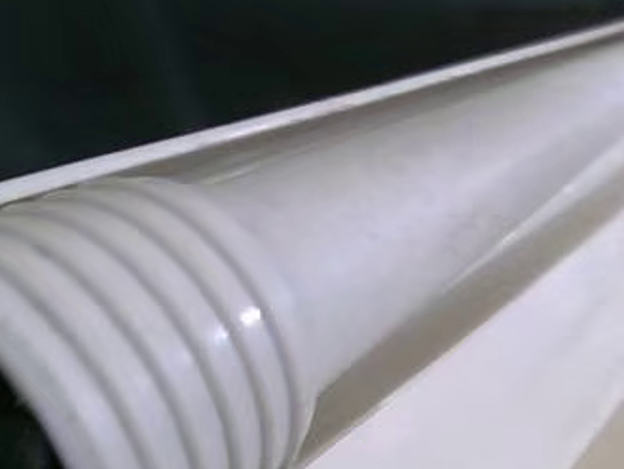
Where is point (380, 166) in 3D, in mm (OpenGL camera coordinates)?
(11, 11, -124)

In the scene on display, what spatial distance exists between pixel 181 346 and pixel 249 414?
0.037 feet

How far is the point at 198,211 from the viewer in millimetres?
87

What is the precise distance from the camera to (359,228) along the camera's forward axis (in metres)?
0.111

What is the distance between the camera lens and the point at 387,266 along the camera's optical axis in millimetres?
112

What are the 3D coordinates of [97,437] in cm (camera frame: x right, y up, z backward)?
(-1.9, -1.8, -6.7)

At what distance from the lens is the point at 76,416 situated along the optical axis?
66 millimetres

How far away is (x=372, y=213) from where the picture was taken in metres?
0.115

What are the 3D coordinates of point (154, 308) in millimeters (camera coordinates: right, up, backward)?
(-15, -7, -73)

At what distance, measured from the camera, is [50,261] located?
7.2 cm

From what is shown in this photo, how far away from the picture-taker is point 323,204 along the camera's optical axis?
11.0 centimetres

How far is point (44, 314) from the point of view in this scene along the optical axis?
69 mm

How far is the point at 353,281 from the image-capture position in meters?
0.104
